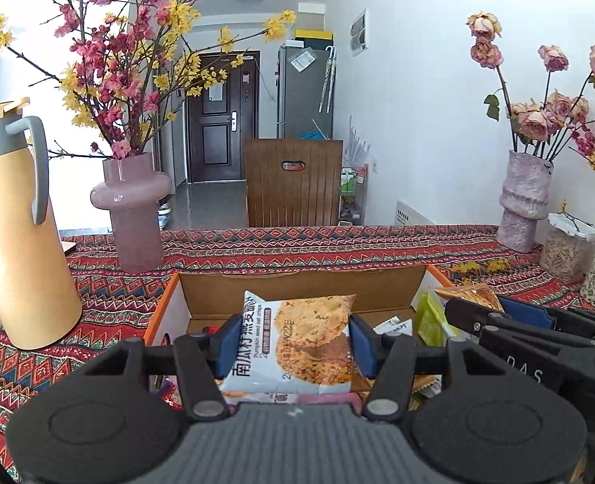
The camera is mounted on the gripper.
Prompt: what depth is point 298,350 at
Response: Around 129 millimetres

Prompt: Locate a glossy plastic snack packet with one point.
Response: 301,342

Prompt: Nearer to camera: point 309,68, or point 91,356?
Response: Point 91,356

